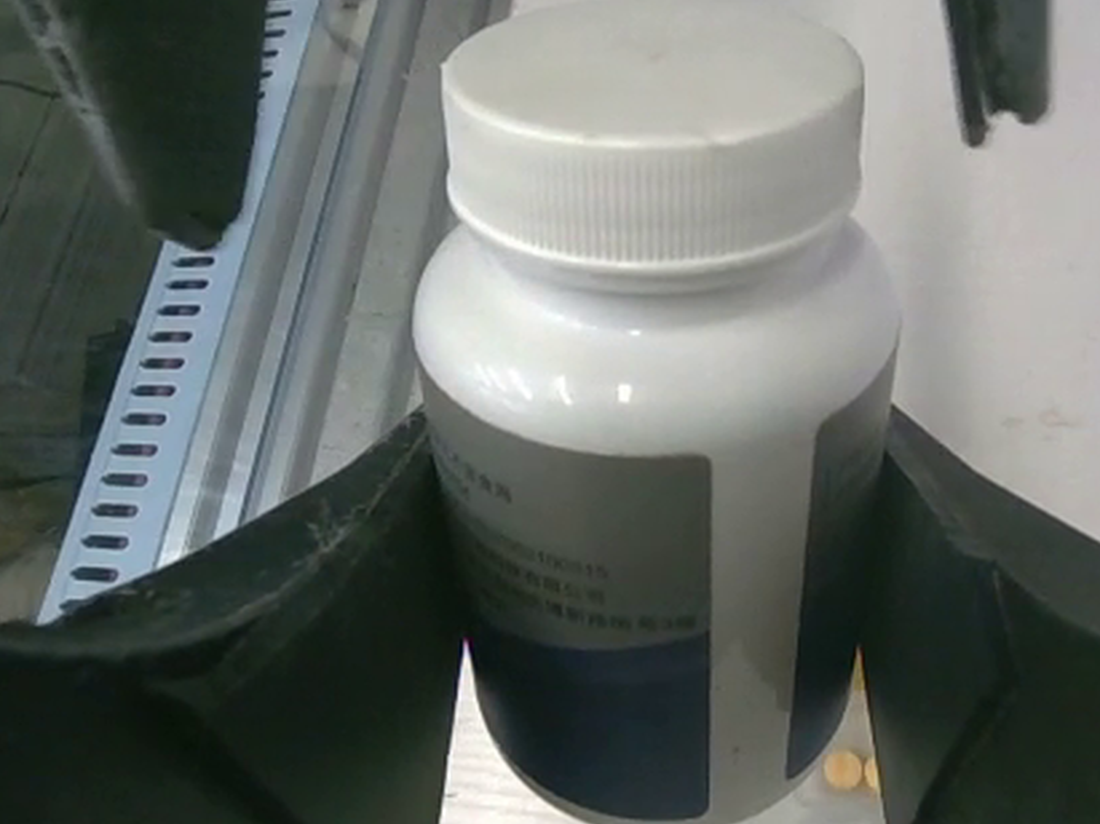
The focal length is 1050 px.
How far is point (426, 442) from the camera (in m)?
0.120
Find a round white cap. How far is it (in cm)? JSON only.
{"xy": [632, 135], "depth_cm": 8.4}
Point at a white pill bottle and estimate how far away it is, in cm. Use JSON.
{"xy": [657, 309], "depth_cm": 9.2}
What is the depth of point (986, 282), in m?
0.339
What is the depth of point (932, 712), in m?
0.098
